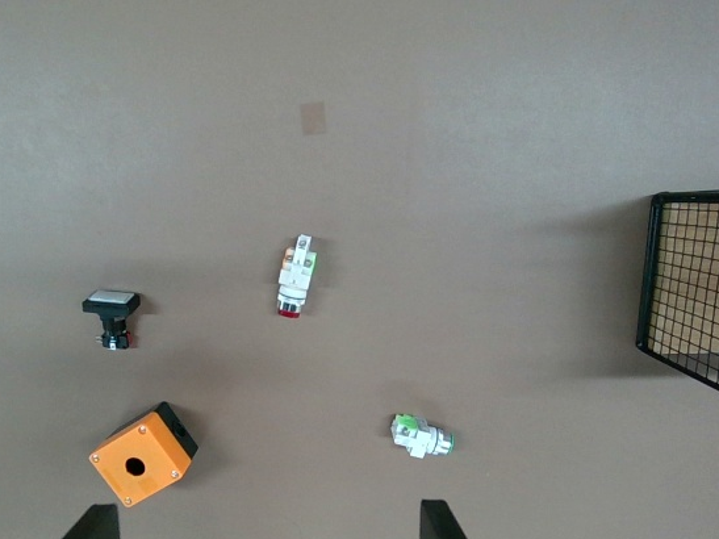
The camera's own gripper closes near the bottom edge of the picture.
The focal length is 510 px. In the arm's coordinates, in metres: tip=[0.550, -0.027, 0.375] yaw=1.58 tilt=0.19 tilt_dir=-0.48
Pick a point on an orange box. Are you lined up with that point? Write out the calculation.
Orange box: pixel (147, 454)
Spot straight below the gripper: (327, 289)
Gap right in the image: about -0.184 m
Gap up in the image: about -0.162 m
Image right, in the arm's axes = (cos(yaw), sin(yaw)) = (cos(1.58), sin(1.58)) = (-0.009, 1.000)
Image up, in the arm's axes = (-sin(yaw), cos(yaw)) = (-1.000, -0.009)
Move = gap right * image right + gap up * image up = -0.184 * (-0.009, 1.000) + (-0.162) * (-1.000, -0.009) = (0.164, -0.183) m
Goal = tip + move = (0.550, -0.027) + (0.164, -0.183) = (0.714, -0.210) m
Length of the move = sqrt(0.164^2 + (-0.183)^2) = 0.246 m
Lined up (within 0.02 m)? 0.246 >= 0.02, so no
